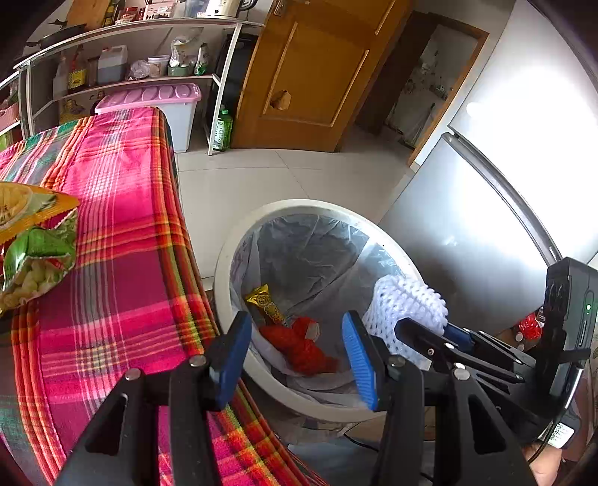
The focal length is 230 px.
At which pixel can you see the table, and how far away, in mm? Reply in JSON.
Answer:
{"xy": [123, 232], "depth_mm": 122}

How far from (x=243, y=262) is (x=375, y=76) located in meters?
1.577

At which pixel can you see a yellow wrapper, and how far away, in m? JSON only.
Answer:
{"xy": [265, 305], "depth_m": 0.311}

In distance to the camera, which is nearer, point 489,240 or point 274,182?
point 489,240

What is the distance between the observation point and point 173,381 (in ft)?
0.199

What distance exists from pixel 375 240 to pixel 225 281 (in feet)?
0.671

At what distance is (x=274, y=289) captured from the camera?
0.357m

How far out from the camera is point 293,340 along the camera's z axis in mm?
306

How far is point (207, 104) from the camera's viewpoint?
111.1cm

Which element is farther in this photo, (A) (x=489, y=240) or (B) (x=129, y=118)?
(A) (x=489, y=240)

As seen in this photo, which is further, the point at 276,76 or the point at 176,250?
the point at 276,76

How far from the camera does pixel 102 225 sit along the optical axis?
11.8cm

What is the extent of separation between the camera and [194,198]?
863mm

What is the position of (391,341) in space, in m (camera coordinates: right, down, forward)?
(0.077, 0.069, 0.166)

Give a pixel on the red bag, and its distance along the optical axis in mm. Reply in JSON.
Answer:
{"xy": [299, 342], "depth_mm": 310}

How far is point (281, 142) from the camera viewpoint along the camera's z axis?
1281mm

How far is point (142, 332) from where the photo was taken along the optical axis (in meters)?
0.094

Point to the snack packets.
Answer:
(34,239)

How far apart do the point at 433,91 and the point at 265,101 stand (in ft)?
9.456

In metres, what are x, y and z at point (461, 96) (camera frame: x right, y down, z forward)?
(1.592, -1.540, 1.348)

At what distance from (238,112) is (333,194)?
68.3 cm
